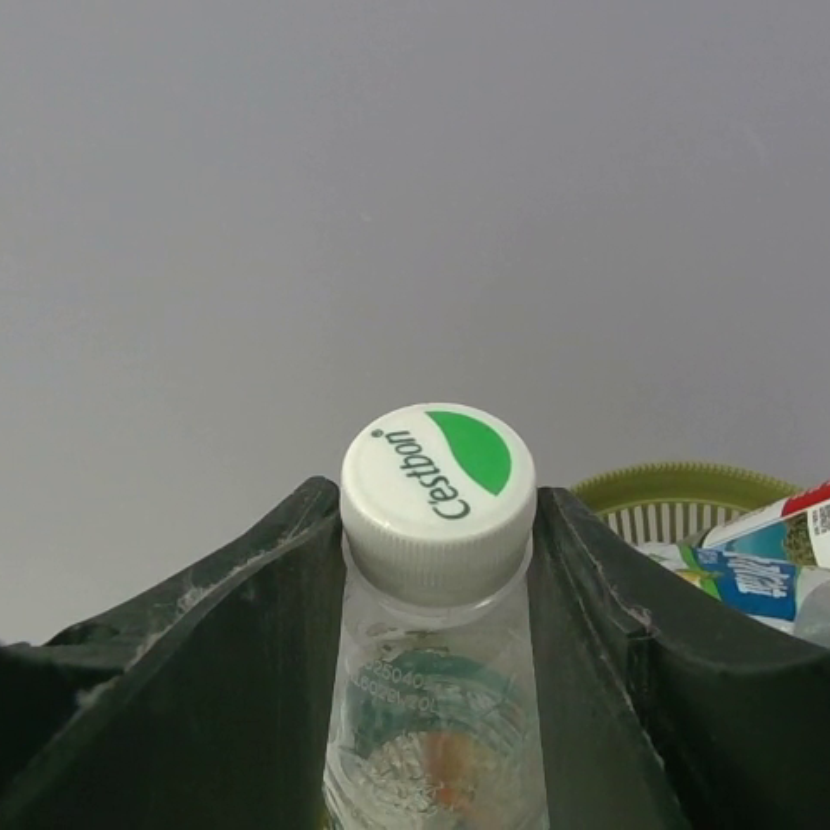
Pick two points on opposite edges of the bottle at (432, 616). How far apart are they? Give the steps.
Real size ~ 3.2 cm
Opposite edges: (343, 617), (528, 615)
Apparent size = sqrt((528 - 343)**2 + (617 - 615)**2) = 185 px
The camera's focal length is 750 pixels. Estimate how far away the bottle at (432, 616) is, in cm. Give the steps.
Distance = focal length * real size / apparent size = 750 * 3.2 / 185 = 13.0 cm
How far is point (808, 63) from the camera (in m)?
0.356
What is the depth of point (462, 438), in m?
0.127
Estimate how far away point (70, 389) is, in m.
0.426
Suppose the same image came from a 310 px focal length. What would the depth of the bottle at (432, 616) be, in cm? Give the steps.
Distance = focal length * real size / apparent size = 310 * 3.2 / 185 = 5.4 cm
